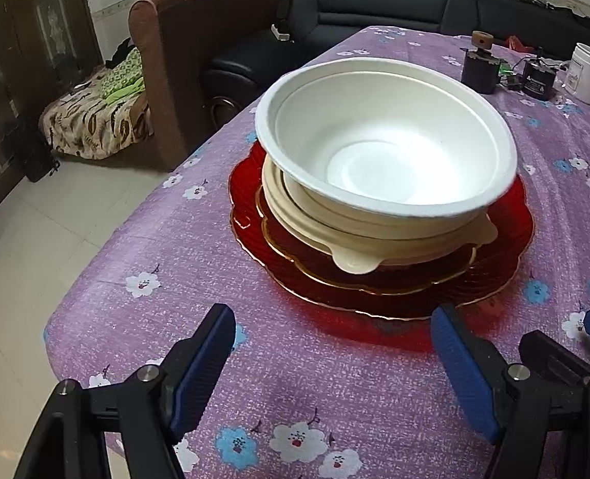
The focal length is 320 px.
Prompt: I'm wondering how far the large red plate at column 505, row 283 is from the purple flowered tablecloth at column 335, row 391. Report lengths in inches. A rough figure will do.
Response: 4 in.

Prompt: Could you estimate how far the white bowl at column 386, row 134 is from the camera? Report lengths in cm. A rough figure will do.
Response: 21 cm.

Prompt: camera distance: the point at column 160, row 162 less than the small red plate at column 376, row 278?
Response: No.

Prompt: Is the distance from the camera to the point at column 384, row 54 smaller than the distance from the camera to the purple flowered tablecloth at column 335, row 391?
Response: No.

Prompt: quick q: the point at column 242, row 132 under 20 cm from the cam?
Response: No.

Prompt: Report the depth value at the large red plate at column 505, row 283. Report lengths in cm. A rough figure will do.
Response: 14 cm.

